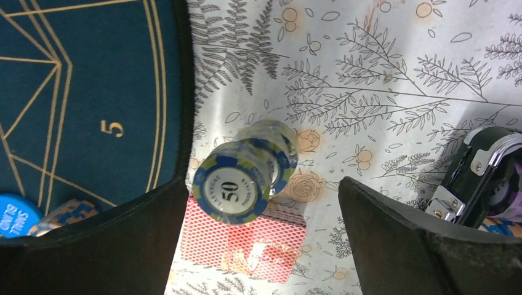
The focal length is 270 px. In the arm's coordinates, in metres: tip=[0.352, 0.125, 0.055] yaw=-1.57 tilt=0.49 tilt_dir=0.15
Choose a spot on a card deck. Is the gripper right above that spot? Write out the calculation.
Card deck: pixel (271, 243)
Going straight down, the gripper lands at: (262, 183)
Offset right in the image ≈ 0.003 m
Offset up in the image ≈ -0.070 m
Image right, in the arm's axes = (cos(yaw), sin(yaw)) = (cos(-1.57), sin(-1.57)) = (0.001, -1.000)
Image up, in the arm's axes = (-sin(yaw), cos(yaw)) = (1.000, 0.001)
Move = offset right × image right + offset up × image up = 0.003 × (0.001, -1.000) + (-0.070) × (1.000, 0.001) = (-0.070, -0.003) m
Goal = tip + move = (0.352, 0.125) + (-0.070, -0.003) = (0.282, 0.122) m
Length of the move = √((-0.070)² + (-0.003)²) = 0.070 m
Lined up (within 0.02 m)? 0.070 ≥ 0.02, so no
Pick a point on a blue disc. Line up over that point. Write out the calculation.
Blue disc: pixel (15, 216)
Going straight down, the gripper lands at: (262, 183)
Offset right in the image ≈ -0.221 m
Offset up in the image ≈ -0.064 m
Image right, in the arm's axes = (cos(yaw), sin(yaw)) = (cos(-1.57), sin(-1.57)) = (0.001, -1.000)
Image up, in the arm's axes = (-sin(yaw), cos(yaw)) = (1.000, 0.001)
Move = offset right × image right + offset up × image up = -0.221 × (0.001, -1.000) + (-0.064) × (1.000, 0.001) = (-0.064, 0.221) m
Goal = tip + move = (0.352, 0.125) + (-0.064, 0.221) = (0.288, 0.346) m
Length of the move = √((-0.064)² + 0.221²) = 0.230 m
Lined up before moving (within 0.02 m)? 0.230 ≥ 0.02, so no
